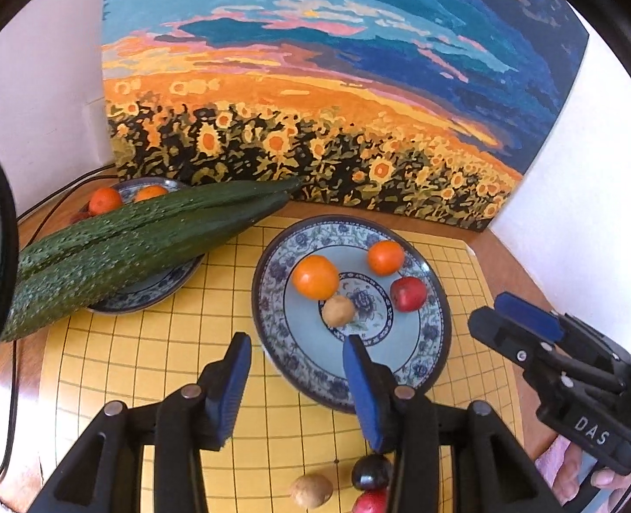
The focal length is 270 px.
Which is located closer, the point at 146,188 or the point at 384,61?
the point at 384,61

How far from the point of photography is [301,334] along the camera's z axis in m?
0.190

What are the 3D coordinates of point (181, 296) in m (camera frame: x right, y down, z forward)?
(-0.104, 0.030, 0.187)

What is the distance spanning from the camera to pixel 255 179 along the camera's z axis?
0.256 meters

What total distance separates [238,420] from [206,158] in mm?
224

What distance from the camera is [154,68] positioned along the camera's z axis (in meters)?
0.148

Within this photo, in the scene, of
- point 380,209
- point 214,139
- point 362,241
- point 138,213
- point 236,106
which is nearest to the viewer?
point 138,213

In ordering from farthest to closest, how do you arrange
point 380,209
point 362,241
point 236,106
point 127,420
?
1. point 380,209
2. point 362,241
3. point 236,106
4. point 127,420

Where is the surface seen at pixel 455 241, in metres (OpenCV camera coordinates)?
(0.186, -0.022, 0.320)

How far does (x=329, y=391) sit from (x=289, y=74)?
24.1 centimetres

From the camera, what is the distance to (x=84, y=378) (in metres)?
0.125

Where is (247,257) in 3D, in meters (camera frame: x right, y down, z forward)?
(-0.058, 0.001, 0.224)

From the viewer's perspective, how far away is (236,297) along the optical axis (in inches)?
7.86

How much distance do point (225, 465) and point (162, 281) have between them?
144 millimetres

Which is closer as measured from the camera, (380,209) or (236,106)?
(236,106)

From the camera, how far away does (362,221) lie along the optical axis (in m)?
0.257

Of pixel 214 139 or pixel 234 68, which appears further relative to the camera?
pixel 214 139

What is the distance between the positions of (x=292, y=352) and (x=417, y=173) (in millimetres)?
226

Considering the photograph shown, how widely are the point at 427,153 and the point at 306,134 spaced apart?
12.9 cm

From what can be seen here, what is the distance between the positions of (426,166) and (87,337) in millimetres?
358

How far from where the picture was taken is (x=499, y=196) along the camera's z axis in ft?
1.004

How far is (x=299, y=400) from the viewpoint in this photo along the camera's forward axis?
167 millimetres

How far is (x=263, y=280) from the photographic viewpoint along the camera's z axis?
0.644 ft
